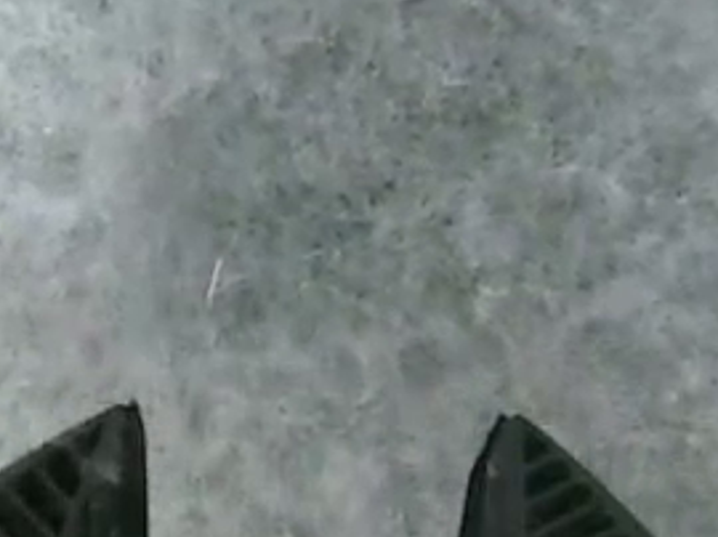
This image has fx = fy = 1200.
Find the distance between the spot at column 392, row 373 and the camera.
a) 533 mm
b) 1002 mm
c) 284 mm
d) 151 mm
d
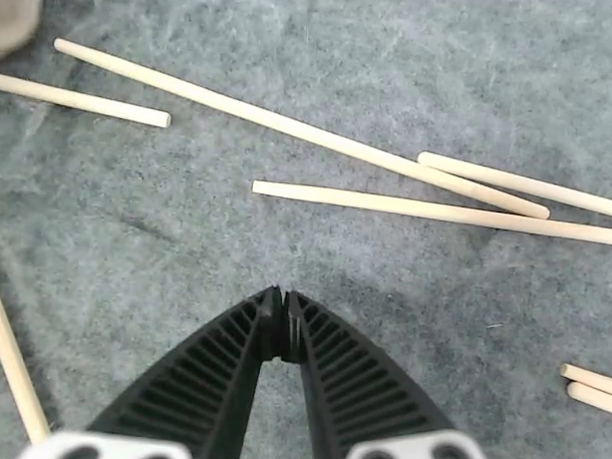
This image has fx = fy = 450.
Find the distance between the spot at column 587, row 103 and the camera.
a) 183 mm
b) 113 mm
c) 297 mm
a
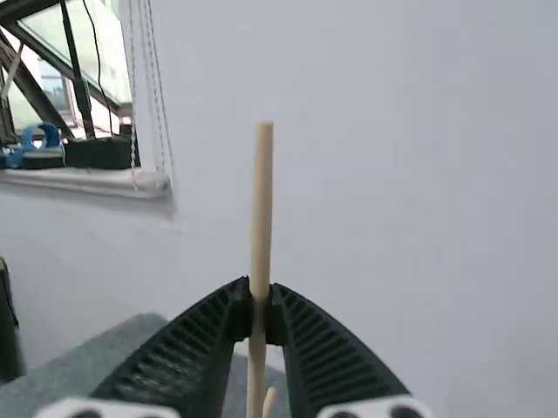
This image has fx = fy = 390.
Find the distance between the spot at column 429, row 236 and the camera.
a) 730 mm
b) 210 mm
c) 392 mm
c
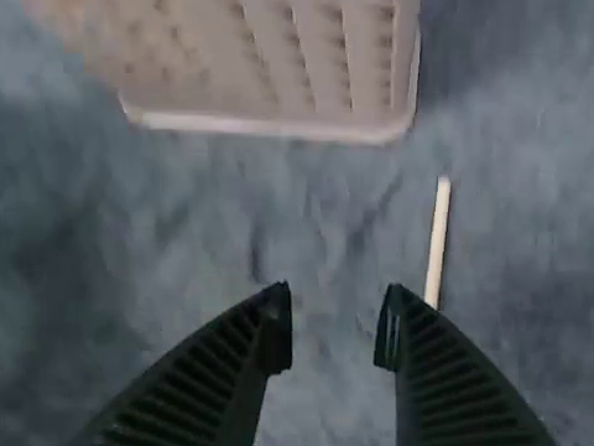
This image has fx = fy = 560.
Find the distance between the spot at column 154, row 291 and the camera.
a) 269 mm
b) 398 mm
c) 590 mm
a
